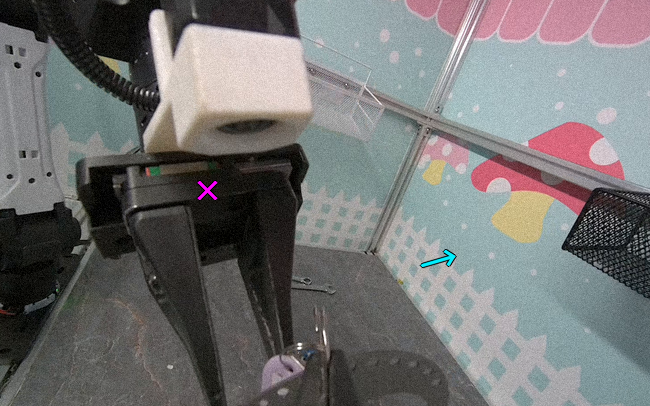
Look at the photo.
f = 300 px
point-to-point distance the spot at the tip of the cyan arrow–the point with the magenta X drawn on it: 720 mm
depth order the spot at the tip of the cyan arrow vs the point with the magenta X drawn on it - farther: The spot at the tip of the cyan arrow
